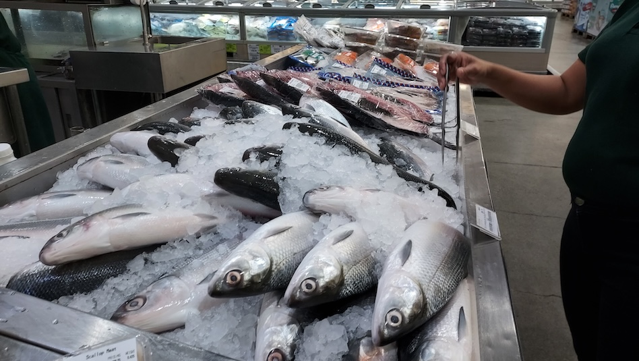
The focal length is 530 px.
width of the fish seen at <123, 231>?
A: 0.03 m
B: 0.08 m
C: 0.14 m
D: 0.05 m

B: 0.08 m

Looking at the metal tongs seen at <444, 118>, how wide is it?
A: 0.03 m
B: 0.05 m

B: 0.05 m

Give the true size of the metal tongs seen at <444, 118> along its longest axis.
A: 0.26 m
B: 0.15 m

A: 0.26 m

